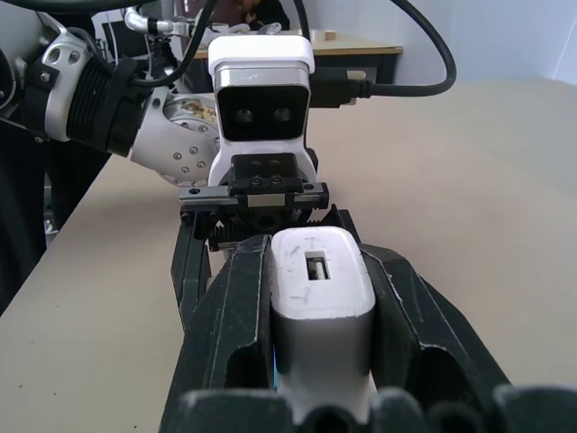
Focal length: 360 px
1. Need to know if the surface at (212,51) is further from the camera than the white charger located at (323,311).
yes
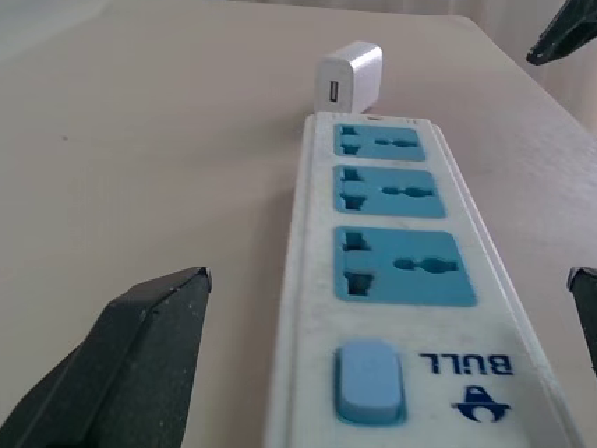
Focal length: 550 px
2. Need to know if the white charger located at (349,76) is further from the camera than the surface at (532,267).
yes
